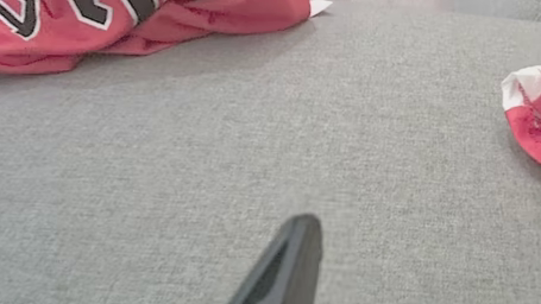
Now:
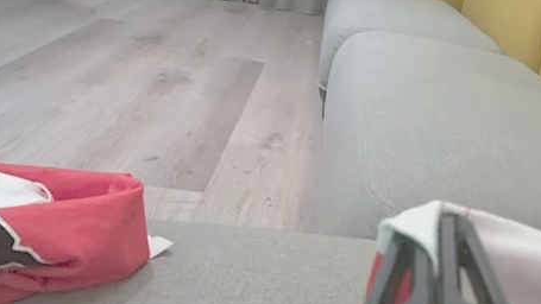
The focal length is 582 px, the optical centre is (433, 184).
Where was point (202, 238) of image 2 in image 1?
[360, 6]
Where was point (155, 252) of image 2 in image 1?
[315, 10]
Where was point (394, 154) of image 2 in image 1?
out of view
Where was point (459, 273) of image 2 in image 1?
moved
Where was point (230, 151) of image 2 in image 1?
out of view
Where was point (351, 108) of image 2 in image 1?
out of view
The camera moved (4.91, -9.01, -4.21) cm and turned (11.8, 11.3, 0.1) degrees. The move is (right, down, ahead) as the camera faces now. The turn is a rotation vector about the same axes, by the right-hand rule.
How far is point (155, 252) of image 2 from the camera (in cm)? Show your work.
Match in image 1: (315, 10)
Lens distortion: small
With the camera's turn undone = (315, 10) rotated by (-11.8, -11.3, -0.1) degrees = (196, 129)
Parallax in y = 129 - 252 = -123 px
Pixels from centre = 129 - 184 = -55 px
Depth = (focal length * move down - pixels from centre * move ahead) / parallax = (582 * (-9.01) - (-55) * (-4.21)) / (-123) = (-5243.82 - 231.55) / (-123) = -5475.37 / (-123) = 44.5 cm
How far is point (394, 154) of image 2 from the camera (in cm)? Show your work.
Match in image 1: out of view, so can't triangulate
Depth ≈ 80.2 cm
